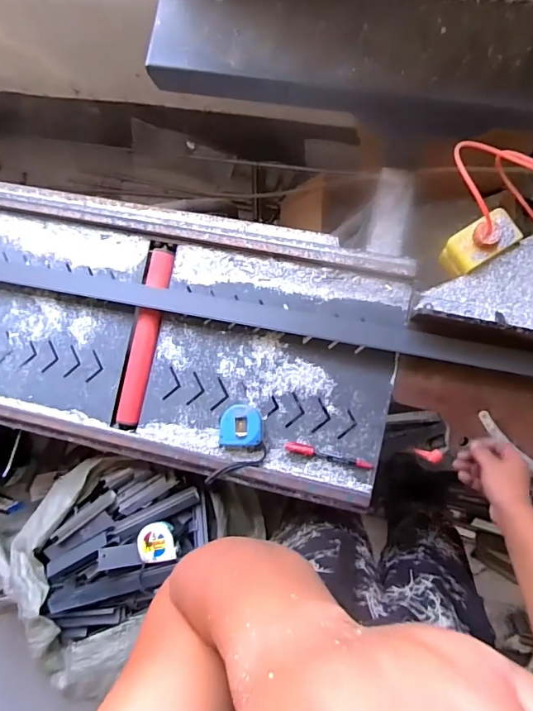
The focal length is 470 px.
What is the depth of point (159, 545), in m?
0.821
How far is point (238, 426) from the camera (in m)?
0.739
